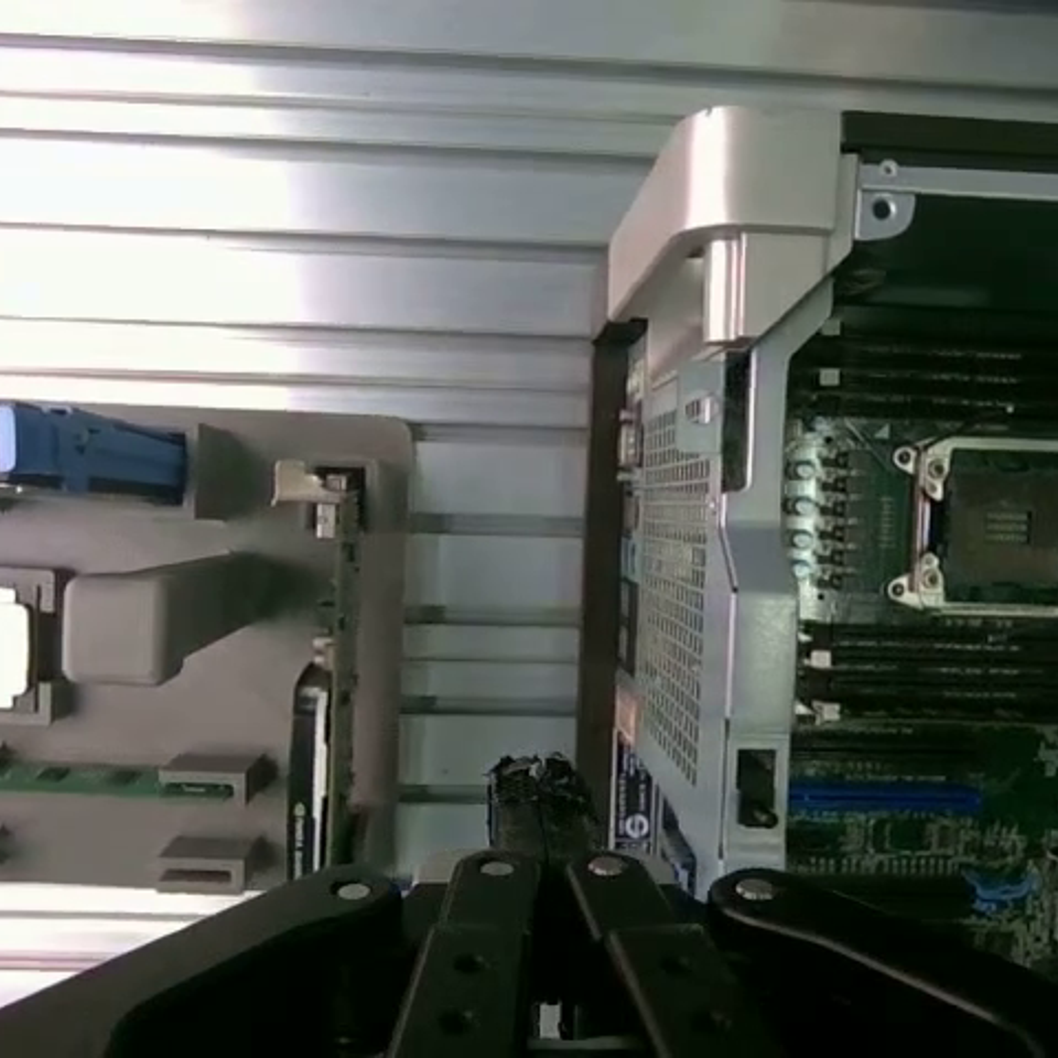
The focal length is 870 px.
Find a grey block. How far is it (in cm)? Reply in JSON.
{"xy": [133, 627], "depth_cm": 23.2}
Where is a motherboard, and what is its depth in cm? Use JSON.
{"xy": [995, 490], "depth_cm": 36.5}
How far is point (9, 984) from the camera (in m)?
0.381
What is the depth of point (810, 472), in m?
0.360
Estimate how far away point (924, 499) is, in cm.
36.1
